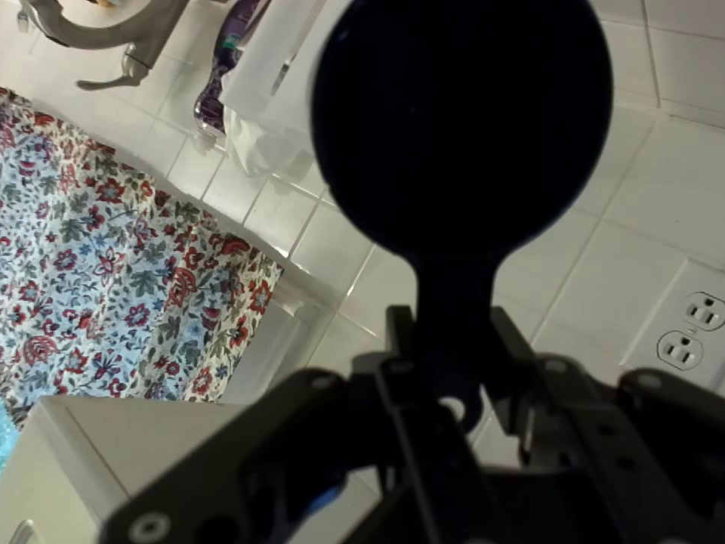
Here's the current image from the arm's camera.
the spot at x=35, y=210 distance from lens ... 101.7 cm.
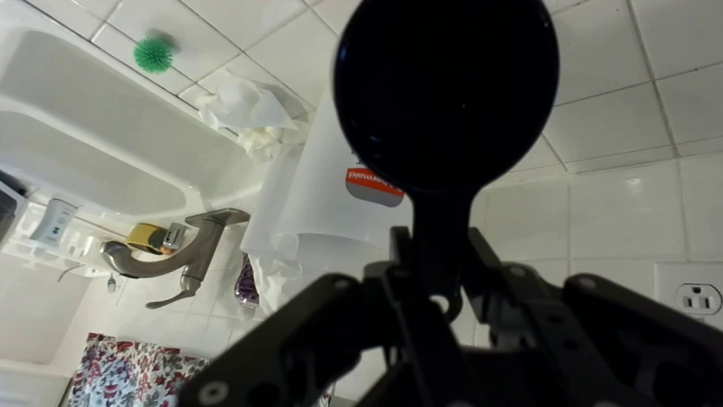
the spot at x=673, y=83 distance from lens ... 37.4 cm.
